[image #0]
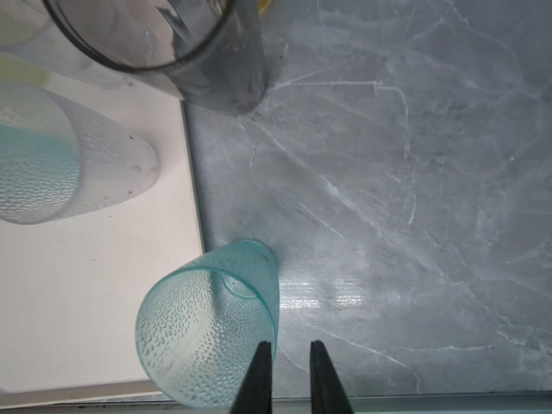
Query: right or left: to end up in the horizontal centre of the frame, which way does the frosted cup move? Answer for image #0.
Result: right
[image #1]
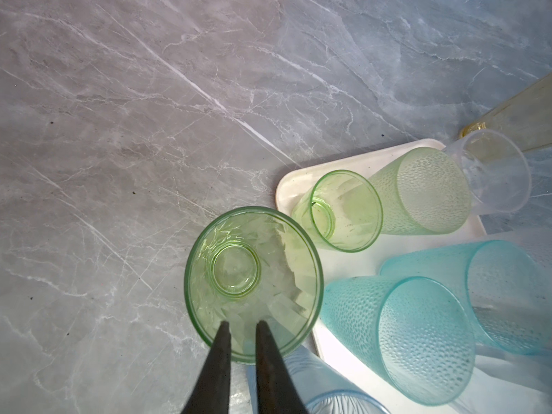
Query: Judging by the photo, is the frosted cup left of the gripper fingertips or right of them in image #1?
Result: right
